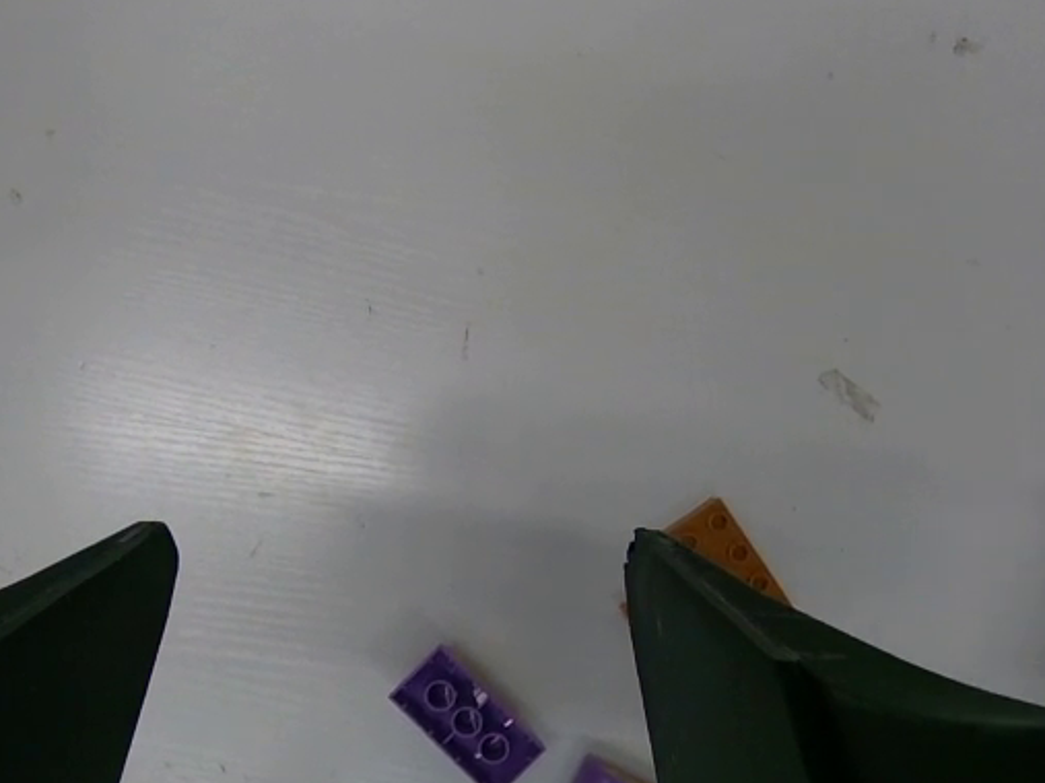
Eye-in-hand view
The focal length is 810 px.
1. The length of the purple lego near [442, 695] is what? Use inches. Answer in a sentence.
The real-world length of the purple lego near [442, 695] comes to approximately 2.4in.
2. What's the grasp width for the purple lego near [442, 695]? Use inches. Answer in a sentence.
The true width of the purple lego near [442, 695] is 1.2in.
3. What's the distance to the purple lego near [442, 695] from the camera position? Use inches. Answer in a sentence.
From the viewpoint of this photo, the purple lego near [442, 695] is 13.6in away.
